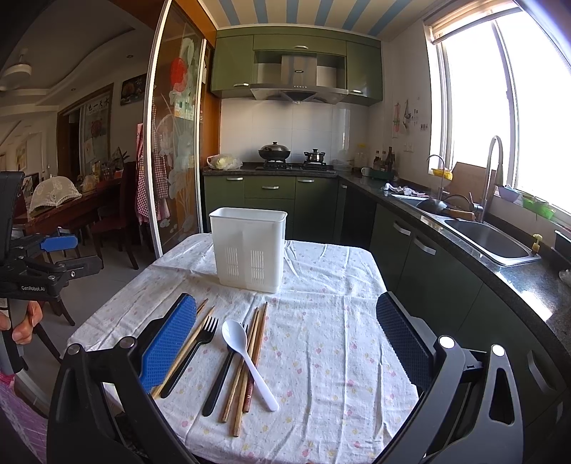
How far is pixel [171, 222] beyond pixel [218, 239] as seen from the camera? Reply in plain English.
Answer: That's about 102 centimetres.
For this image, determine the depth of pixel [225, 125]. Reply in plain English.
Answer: About 225 centimetres.
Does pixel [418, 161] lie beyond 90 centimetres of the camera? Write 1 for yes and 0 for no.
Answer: 1
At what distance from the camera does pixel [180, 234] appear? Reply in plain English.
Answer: It's 159 centimetres away.
